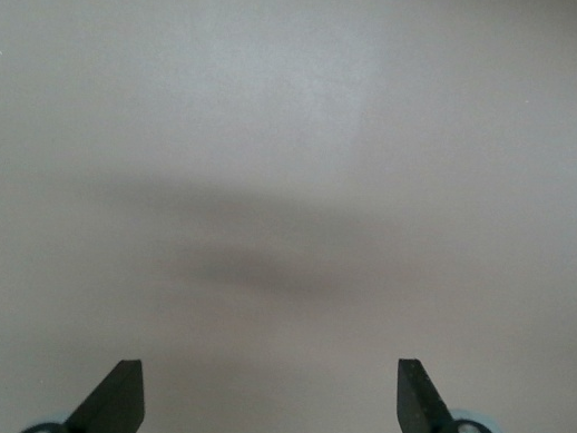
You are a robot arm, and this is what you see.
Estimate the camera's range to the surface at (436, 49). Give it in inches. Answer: 17.5 inches.
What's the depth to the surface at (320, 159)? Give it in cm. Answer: 46.5 centimeters.
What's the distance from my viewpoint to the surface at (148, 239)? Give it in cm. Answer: 47.8 centimeters.
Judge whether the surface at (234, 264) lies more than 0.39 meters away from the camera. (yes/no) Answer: Yes.
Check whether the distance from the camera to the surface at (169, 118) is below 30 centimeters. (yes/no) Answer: No.
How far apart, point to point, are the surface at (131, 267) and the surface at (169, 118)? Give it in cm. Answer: 17.0 centimeters.
